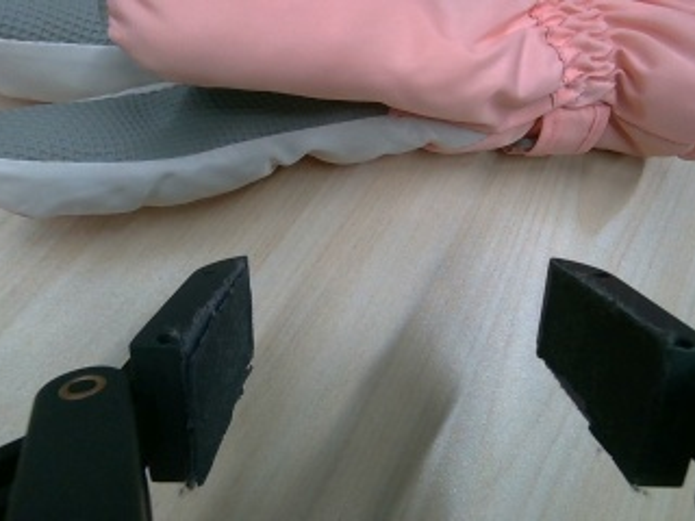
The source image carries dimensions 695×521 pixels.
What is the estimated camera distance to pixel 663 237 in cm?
15.3

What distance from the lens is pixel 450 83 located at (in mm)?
107

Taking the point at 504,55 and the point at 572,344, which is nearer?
the point at 572,344

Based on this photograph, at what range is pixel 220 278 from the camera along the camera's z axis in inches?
3.11

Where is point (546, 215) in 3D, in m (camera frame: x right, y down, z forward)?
(0.063, -0.014, 0.148)

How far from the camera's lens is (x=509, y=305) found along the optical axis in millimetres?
135

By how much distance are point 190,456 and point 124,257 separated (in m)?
0.075

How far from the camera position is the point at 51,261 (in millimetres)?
119

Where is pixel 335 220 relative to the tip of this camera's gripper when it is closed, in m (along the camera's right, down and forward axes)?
(-0.015, -0.019, 0.022)

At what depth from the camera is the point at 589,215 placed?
15.1cm

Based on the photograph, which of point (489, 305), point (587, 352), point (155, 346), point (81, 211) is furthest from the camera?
point (489, 305)

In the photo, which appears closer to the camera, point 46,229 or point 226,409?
point 226,409

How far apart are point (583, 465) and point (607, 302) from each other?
7.0 centimetres

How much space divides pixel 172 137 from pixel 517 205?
0.335 feet

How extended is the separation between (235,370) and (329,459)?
4.8 centimetres

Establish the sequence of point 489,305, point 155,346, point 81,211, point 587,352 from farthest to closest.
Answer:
point 489,305 → point 81,211 → point 587,352 → point 155,346

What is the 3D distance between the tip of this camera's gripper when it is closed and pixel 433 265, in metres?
0.027

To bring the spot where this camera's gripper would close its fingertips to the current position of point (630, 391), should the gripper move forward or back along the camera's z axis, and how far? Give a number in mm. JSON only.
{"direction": "back", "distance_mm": 44}

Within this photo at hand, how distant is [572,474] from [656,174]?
4.22 inches

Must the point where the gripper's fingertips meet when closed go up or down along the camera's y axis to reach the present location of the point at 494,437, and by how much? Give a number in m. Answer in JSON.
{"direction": "down", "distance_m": 0.039}

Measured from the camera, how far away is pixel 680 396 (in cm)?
6.4

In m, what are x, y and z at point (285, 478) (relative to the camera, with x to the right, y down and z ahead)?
(-0.015, 0.051, 0.111)

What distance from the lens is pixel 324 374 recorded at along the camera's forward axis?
120 mm

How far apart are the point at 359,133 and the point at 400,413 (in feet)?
0.239

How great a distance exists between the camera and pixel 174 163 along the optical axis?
0.108m

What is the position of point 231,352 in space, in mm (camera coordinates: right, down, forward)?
(-19, 15, 77)

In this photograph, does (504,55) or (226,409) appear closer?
(226,409)
